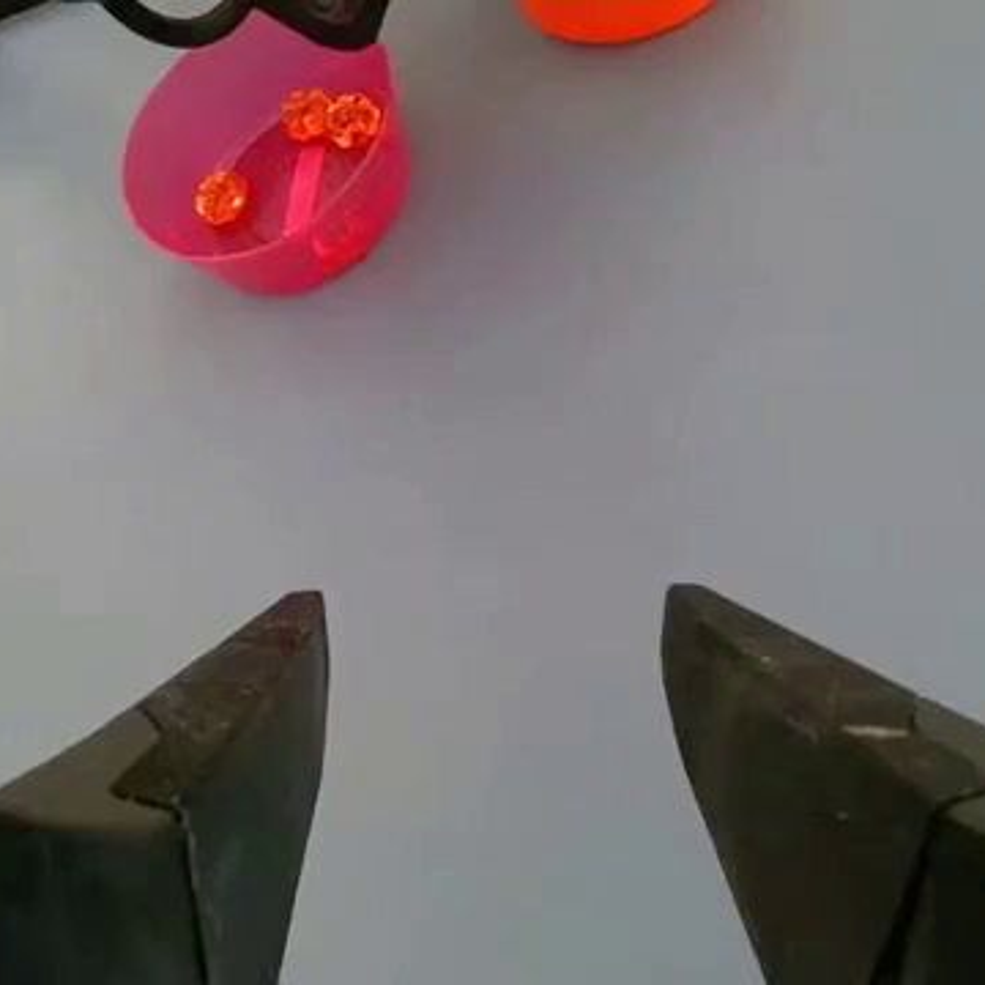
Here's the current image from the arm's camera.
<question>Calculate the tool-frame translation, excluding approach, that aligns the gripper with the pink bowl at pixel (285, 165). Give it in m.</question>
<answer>You'd move 0.060 meters to the left and 0.053 meters up.</answer>
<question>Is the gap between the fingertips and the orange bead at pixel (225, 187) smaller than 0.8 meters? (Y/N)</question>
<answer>Y</answer>
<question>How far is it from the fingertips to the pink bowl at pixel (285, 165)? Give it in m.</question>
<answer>I'd put it at 0.320 meters.</answer>
